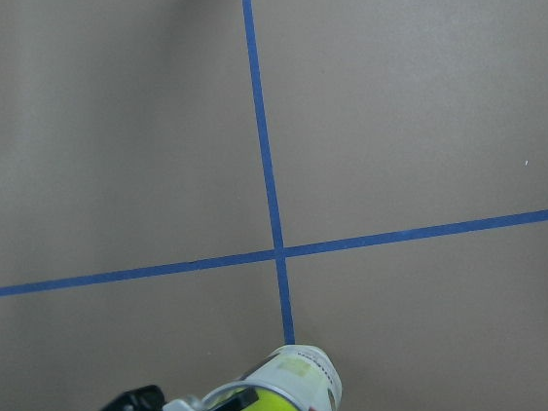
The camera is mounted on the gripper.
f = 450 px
- Of the spot at (370,328) and the spot at (26,303), which is a longer way from the camera?
- the spot at (26,303)
